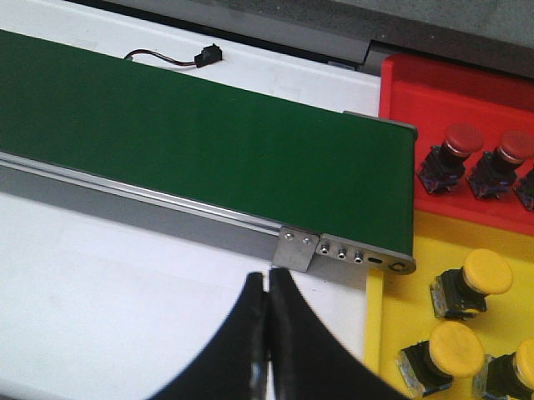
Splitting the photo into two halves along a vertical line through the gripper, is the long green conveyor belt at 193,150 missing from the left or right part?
right
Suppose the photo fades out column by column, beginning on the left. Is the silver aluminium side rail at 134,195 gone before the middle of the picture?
yes
